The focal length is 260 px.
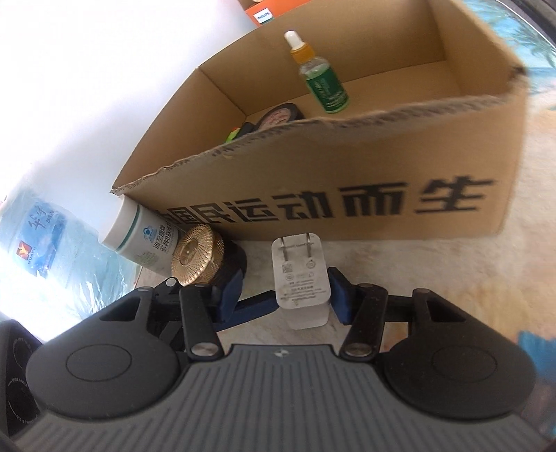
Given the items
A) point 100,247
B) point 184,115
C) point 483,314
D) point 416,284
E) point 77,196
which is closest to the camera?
point 483,314

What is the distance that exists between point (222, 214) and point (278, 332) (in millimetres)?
95

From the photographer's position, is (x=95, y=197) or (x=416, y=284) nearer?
(x=416, y=284)

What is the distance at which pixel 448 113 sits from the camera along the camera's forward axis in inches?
2.35

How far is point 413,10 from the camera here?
170 mm

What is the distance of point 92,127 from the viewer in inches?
26.64

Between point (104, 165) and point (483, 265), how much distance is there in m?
0.966

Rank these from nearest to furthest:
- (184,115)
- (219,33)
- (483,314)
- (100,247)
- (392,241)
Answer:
(483,314) < (392,241) < (184,115) < (100,247) < (219,33)

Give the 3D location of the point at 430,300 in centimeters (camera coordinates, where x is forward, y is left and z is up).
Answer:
(7.6, -5.1, -3.0)

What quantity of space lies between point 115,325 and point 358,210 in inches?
4.62

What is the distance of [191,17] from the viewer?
916 mm

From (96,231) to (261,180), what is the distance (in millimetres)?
666

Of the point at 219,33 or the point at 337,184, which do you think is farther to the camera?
the point at 219,33

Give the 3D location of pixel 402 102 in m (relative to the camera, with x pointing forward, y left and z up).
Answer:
(0.213, -0.114, 0.107)

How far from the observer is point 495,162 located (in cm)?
6.8

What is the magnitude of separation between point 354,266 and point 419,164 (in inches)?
3.89

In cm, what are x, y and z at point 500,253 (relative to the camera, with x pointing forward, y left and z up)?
(11.2, -12.8, -2.3)

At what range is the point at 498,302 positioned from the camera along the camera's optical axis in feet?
0.330

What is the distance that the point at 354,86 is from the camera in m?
0.264

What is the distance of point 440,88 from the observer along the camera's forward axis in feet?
0.635

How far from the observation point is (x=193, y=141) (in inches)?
12.05

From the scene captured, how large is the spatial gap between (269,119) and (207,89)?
107mm

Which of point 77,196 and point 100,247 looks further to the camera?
point 77,196
